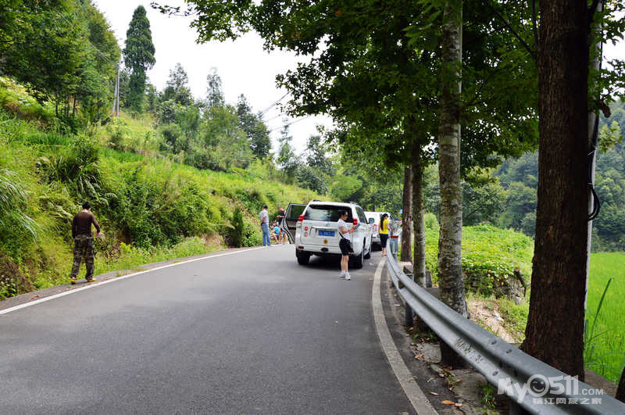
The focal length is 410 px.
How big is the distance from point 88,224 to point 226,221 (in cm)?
1192

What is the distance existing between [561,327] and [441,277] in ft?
6.80

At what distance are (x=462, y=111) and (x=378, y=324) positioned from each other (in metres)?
3.46

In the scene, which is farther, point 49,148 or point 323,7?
point 49,148

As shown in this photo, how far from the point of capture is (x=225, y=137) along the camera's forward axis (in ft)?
135

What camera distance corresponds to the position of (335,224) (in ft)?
41.2

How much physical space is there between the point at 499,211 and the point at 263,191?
29.2 metres

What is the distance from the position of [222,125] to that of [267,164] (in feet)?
46.8

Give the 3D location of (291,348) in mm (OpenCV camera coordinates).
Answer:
(-266, 1749, 5047)

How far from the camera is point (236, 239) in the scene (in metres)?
21.5

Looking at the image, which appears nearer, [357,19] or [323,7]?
[357,19]

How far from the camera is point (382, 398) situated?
374 cm

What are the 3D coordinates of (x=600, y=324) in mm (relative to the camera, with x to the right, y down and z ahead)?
(6779, 2759, 9609)

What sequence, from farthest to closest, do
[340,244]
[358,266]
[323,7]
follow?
1. [358,266]
2. [340,244]
3. [323,7]

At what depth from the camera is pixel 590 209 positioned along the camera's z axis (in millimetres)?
3697

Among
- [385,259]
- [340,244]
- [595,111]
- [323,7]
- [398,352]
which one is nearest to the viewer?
[595,111]

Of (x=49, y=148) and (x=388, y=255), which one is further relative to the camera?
(x=49, y=148)

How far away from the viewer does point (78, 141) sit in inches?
512

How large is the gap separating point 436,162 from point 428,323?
8.02 metres

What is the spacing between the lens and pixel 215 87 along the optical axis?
79562 mm

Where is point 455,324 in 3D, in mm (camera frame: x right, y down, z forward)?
(1308, 1069, 3723)

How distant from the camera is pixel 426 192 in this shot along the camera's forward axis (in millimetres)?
46219

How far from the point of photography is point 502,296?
12.0m
